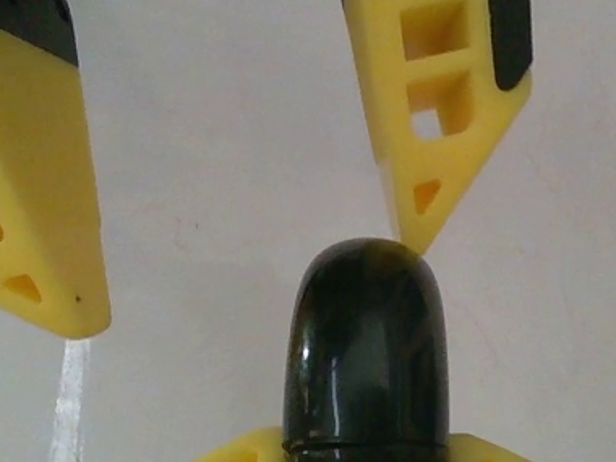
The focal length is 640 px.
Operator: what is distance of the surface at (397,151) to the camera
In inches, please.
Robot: The surface at (397,151) sits about 4.1 inches away.
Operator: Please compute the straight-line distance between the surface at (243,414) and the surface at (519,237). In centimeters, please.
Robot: 16.3 centimeters
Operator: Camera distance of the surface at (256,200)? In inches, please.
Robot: Maybe 13.4 inches.
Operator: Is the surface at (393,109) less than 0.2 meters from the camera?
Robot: yes
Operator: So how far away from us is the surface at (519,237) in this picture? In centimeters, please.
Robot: Approximately 32.2 centimeters.
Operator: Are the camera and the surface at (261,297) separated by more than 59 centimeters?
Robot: no
